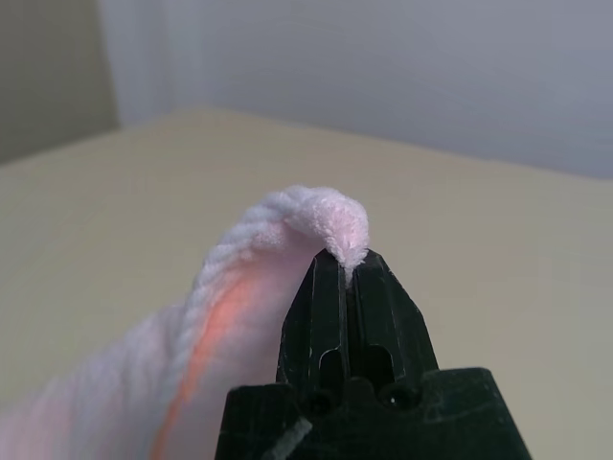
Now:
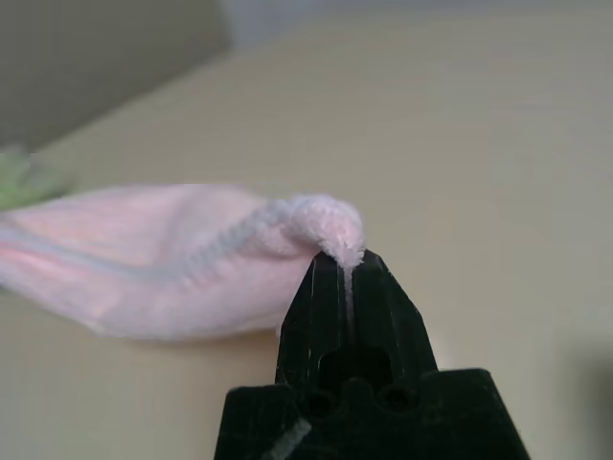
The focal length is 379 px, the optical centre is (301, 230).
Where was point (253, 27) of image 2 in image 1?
[150, 88]
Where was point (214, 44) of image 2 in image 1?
[101, 98]
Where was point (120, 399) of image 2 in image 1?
out of view
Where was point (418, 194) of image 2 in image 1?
hidden
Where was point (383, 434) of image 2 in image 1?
on the gripper
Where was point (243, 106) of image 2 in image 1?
[136, 196]
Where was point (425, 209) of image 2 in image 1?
hidden
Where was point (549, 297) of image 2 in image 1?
out of view
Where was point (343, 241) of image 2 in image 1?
moved
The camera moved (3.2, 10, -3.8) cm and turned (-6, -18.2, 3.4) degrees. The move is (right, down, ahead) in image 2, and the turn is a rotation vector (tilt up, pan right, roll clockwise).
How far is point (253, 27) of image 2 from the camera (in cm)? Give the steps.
Same point in image 1: (150, 88)
Lens distortion: small
Without the rotation = (150, 88) rotated by (6, 18.2, -3.4) degrees = (265, 59)
Shift in y = 59 - 27 = 32 px
Pixels from centre = 59 - 230 = -171 px
Depth = (focal length · move down - pixels from centre · move ahead) / shift = (379 · 10 - (-171) · (-3.8)) / 32 = (3790 - 649.8) / 32 = 3140.2 / 32 = 98.1 cm
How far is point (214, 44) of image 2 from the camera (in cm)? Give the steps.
Same point in image 1: (101, 98)
Lens distortion: small
Without the rotation = (101, 98) rotated by (6, 18.2, -3.4) degrees = (224, 77)
Shift in y = 77 - 44 = 33 px
Pixels from centre = 77 - 230 = -153 px
Depth = (focal length · move down - pixels from centre · move ahead) / shift = (379 · 10 - (-153) · (-3.8)) / 33 = (3790 - 581.4) / 33 = 3208.6 / 33 = 97.2 cm
